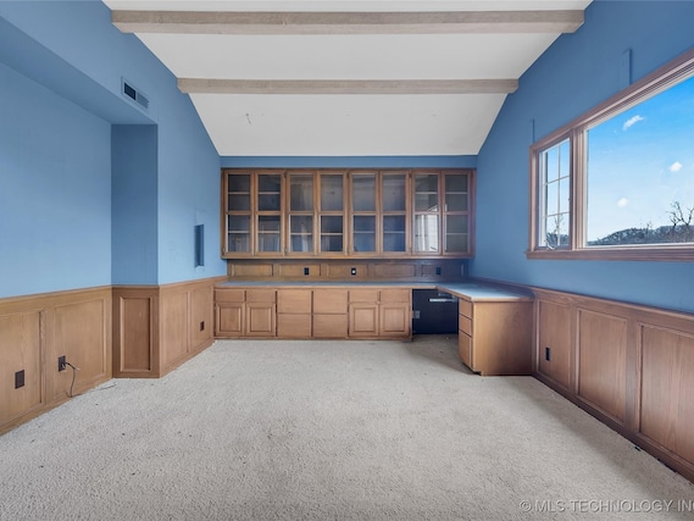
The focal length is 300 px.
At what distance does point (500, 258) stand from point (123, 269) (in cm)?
412

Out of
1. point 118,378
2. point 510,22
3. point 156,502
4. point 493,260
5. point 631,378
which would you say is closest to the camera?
point 156,502

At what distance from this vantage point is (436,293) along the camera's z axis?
456cm

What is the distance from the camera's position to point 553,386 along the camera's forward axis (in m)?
2.59

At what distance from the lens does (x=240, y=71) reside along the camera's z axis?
317cm

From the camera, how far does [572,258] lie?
239 cm

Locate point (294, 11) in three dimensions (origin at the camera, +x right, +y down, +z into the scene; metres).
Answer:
(-0.41, -1.98, 2.37)

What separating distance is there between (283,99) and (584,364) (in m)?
4.03

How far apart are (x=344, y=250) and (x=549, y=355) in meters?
2.83

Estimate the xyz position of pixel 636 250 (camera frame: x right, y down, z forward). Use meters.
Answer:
(1.82, -0.06, 1.83)

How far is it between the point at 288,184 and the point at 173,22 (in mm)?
2311

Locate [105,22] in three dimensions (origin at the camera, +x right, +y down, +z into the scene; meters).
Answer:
(-1.85, -1.83, 2.31)

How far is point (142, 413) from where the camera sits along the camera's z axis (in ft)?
7.48

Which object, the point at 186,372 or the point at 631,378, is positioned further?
the point at 186,372

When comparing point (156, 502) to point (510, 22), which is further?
point (510, 22)

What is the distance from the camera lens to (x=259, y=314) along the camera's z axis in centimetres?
415

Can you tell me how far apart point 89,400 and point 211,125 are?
10.8 ft

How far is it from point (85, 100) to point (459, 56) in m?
3.35

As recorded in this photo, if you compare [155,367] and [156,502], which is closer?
[156,502]

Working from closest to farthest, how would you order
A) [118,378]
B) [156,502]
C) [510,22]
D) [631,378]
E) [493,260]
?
[156,502], [631,378], [510,22], [118,378], [493,260]

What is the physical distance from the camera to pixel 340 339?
13.6 feet

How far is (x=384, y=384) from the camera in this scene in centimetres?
273

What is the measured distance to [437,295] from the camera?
447 cm
